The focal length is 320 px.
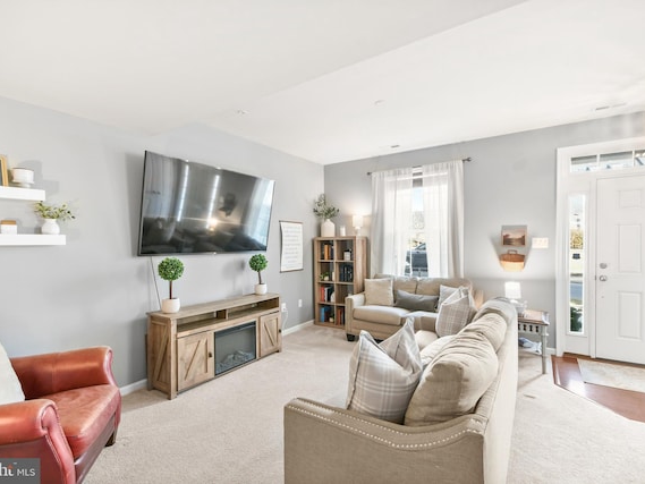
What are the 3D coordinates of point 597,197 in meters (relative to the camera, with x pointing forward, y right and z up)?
(3.61, 3.15, 0.50)

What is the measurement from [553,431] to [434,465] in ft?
6.08

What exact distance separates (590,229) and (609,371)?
154 centimetres

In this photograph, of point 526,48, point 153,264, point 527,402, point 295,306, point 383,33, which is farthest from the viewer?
point 295,306

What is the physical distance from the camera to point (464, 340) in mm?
1590

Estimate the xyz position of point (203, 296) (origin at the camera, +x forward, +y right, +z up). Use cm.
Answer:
(356, -133, -61)

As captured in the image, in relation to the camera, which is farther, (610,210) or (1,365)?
(610,210)

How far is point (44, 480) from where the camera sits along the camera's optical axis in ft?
4.69

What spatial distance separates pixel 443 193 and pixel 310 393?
3187mm

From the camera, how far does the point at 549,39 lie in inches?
82.0

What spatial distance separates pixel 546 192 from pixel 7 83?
511 cm

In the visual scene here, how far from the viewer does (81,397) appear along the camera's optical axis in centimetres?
194

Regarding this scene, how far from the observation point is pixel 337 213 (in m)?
5.39

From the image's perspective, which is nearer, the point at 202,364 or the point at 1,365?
the point at 1,365

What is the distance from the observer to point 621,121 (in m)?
3.45

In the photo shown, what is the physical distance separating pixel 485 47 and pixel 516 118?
168 cm

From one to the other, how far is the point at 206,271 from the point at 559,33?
3.65 m

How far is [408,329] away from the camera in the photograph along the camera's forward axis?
1.62 m

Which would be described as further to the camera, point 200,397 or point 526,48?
point 200,397

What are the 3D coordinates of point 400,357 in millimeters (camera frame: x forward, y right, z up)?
(1478, 365, -539)

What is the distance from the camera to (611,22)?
6.33 feet

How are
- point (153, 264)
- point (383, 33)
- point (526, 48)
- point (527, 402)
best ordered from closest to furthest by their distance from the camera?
1. point (383, 33)
2. point (526, 48)
3. point (527, 402)
4. point (153, 264)

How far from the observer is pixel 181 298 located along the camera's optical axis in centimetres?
335
